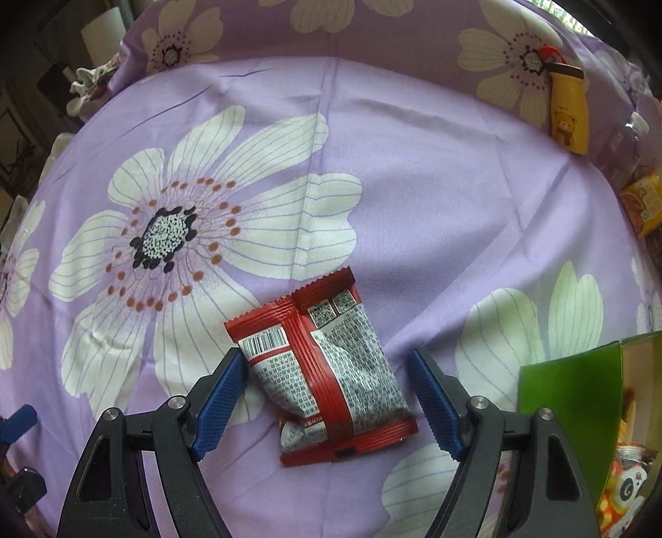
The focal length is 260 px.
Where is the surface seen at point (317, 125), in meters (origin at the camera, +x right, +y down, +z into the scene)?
(-0.009, -0.122, 0.170)

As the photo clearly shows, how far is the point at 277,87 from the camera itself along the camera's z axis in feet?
0.631

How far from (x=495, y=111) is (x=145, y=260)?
1.244ft

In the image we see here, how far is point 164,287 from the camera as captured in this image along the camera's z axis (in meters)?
0.126

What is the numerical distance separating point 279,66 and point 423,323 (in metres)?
0.305

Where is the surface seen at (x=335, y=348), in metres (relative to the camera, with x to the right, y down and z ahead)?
(0.003, 0.027, 0.104)

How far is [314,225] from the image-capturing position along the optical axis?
0.139m

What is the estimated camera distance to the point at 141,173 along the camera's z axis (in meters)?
0.157

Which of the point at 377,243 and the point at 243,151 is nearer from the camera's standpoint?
the point at 377,243

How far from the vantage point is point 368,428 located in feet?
0.312

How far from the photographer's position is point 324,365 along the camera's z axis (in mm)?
99

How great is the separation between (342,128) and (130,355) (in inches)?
8.30

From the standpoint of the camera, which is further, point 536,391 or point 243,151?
point 243,151

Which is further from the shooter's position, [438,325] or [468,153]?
[468,153]

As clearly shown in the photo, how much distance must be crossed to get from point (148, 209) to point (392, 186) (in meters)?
0.170

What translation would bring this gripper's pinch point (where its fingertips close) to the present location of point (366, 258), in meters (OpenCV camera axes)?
(0.019, -0.049, 0.003)

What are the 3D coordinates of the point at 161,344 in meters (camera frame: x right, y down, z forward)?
(-0.091, 0.033, 0.115)

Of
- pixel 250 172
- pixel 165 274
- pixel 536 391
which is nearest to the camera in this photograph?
pixel 536 391

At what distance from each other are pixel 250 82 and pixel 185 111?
0.242 feet

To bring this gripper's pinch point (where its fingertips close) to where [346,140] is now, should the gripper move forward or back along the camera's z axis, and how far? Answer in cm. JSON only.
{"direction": "forward", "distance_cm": 3.5}

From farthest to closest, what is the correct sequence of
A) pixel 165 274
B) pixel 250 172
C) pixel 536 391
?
pixel 250 172, pixel 165 274, pixel 536 391

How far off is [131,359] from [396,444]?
0.149m

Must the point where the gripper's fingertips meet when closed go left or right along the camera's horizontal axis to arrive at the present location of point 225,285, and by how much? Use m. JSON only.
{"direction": "left", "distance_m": 0.056}

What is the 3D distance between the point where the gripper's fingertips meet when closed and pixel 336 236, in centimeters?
6.2

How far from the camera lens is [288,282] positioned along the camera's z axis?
0.127 meters

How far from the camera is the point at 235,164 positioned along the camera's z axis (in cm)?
15.7

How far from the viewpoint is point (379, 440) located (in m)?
0.097
